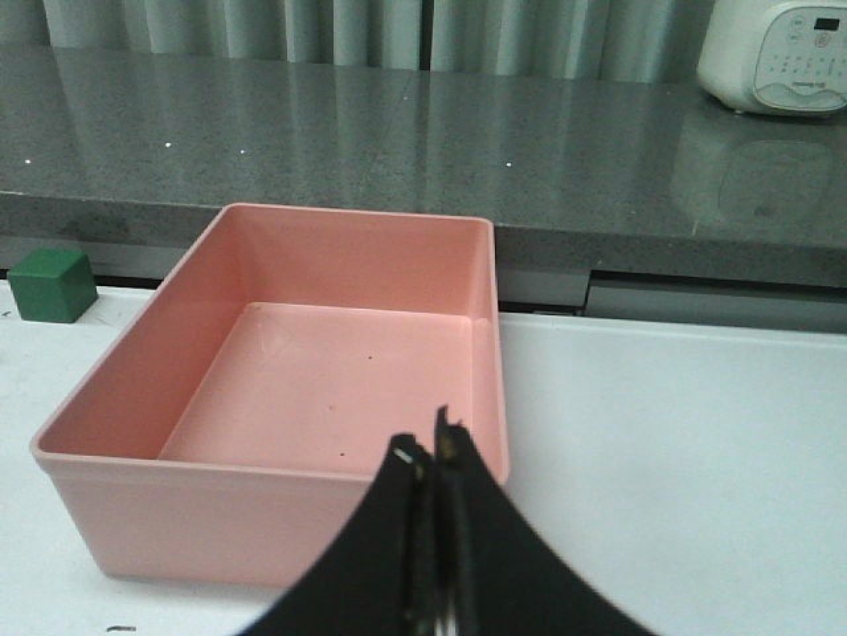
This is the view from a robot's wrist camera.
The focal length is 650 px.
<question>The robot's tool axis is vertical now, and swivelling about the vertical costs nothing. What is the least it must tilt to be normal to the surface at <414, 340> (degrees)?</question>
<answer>1</answer>
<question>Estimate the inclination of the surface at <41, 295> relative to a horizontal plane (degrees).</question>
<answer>89</answer>
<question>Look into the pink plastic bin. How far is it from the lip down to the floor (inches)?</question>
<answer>4</answer>
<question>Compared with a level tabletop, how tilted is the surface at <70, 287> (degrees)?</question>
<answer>89</answer>
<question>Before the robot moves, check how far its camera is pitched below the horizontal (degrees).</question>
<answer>33</answer>
